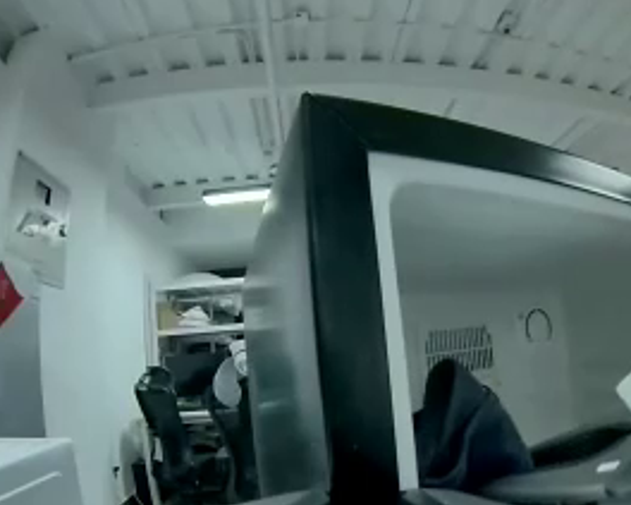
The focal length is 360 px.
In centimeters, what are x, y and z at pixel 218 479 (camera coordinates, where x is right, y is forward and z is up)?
(-78.6, 241.3, -170.2)

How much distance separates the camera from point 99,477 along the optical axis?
1.978 meters

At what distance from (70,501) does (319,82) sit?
7.632 ft

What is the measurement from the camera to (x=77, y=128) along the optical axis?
2.111 metres

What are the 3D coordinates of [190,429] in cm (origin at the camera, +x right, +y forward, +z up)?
(-107.2, 271.8, -142.6)

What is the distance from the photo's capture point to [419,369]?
0.327 m

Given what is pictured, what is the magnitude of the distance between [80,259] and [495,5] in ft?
9.374

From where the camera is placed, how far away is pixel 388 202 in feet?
0.397

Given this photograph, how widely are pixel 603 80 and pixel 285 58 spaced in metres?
2.303

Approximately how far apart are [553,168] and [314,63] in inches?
94.43

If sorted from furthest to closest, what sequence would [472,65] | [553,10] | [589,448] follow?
[472,65] → [553,10] → [589,448]

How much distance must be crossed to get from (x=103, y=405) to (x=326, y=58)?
2724 mm

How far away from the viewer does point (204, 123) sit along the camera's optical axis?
110.13 inches

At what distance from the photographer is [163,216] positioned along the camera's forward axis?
4056 millimetres

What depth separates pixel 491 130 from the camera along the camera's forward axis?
142 millimetres

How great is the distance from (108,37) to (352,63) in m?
1.466

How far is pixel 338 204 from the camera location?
0.375ft

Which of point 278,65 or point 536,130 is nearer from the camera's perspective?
point 278,65

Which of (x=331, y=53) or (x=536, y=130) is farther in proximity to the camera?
(x=536, y=130)

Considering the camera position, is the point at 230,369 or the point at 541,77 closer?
the point at 230,369

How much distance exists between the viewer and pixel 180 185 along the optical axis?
3731 millimetres

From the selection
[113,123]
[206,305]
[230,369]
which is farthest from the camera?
[206,305]

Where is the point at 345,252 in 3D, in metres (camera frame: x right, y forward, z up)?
(0.009, 0.111, 0.000)
